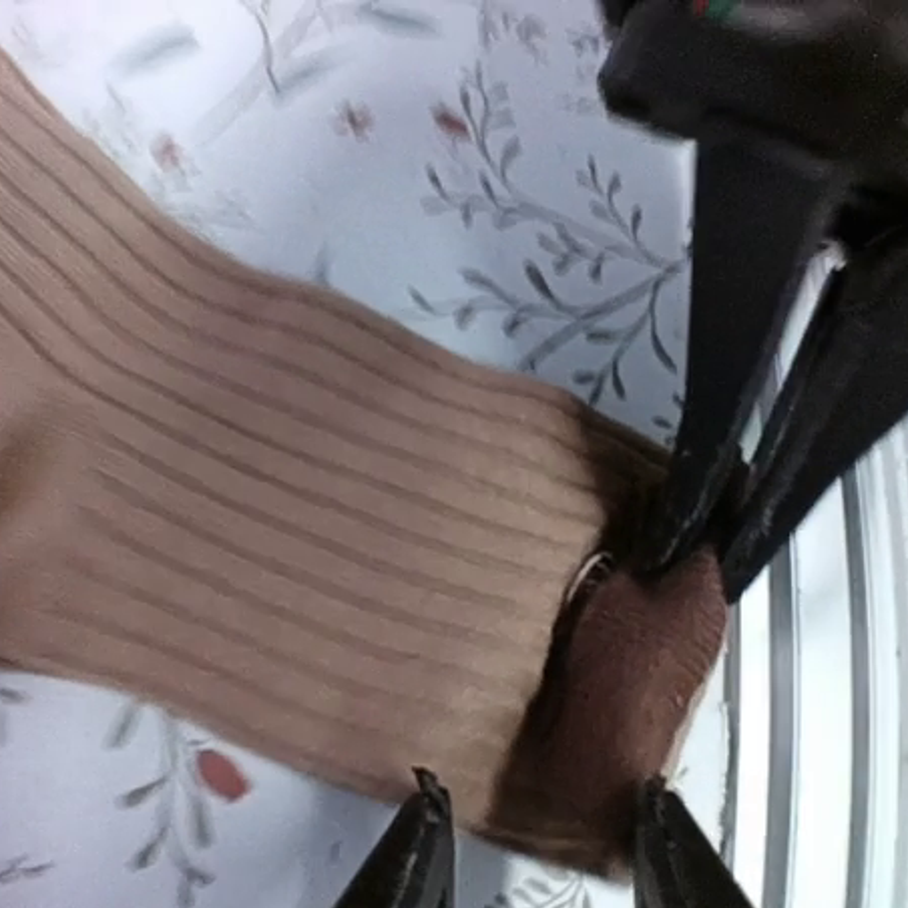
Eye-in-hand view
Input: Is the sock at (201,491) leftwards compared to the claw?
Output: Yes
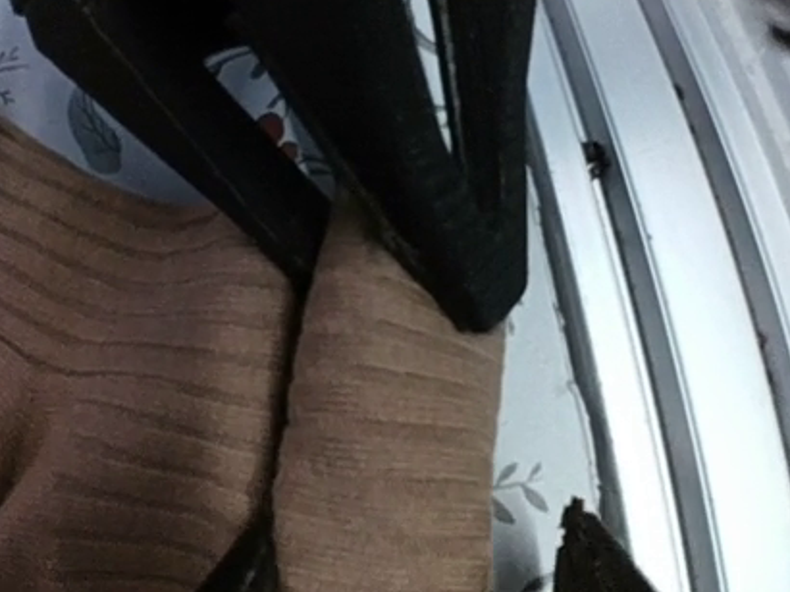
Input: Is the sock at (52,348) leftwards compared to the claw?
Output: Yes
